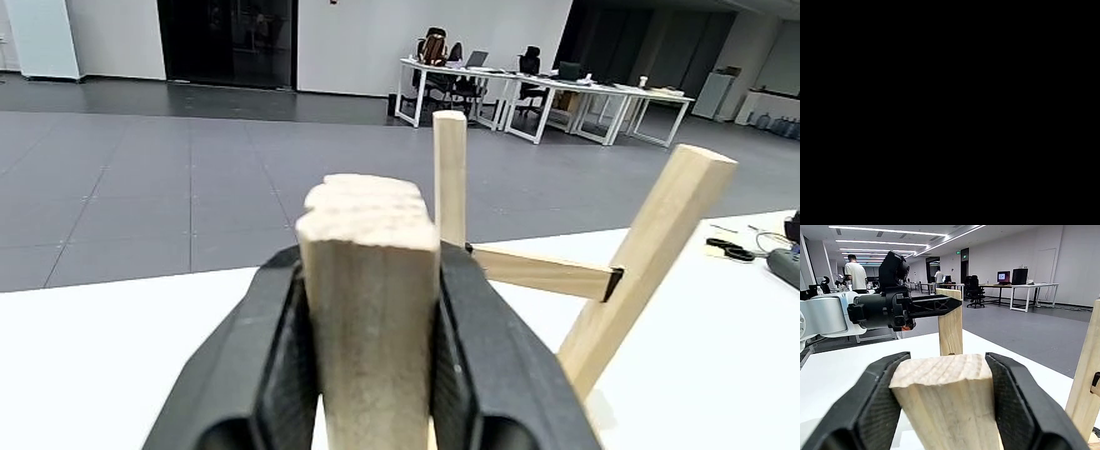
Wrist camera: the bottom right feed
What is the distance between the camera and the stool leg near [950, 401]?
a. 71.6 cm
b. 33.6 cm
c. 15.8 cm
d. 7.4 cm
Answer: d
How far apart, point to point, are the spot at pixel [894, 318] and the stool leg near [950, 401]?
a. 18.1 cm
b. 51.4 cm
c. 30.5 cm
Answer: a
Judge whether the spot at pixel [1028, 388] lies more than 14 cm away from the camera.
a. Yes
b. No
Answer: b
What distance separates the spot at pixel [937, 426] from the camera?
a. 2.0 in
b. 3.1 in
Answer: b
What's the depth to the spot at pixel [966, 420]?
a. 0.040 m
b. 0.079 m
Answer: b
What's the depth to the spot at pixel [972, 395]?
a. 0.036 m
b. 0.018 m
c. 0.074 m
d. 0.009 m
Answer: c
